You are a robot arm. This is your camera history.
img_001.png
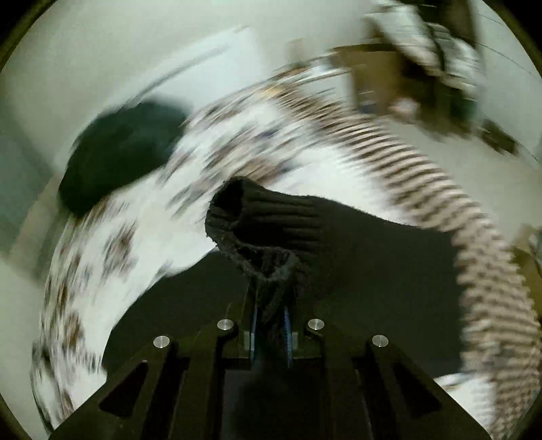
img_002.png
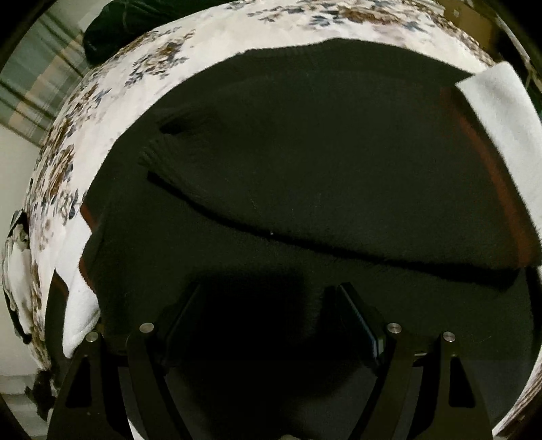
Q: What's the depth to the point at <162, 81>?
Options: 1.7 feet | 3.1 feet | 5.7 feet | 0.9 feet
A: 0.9 feet
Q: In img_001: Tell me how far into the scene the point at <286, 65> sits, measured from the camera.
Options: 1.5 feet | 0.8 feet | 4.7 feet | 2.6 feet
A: 4.7 feet
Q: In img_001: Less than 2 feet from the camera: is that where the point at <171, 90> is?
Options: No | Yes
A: No
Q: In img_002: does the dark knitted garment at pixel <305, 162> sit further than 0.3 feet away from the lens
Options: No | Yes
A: Yes
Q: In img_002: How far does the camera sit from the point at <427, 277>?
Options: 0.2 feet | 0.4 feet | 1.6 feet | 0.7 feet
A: 0.4 feet
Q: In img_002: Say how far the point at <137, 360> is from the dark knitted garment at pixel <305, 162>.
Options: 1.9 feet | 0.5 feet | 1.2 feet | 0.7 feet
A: 0.5 feet
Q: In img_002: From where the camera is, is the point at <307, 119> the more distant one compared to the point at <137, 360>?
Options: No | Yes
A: Yes
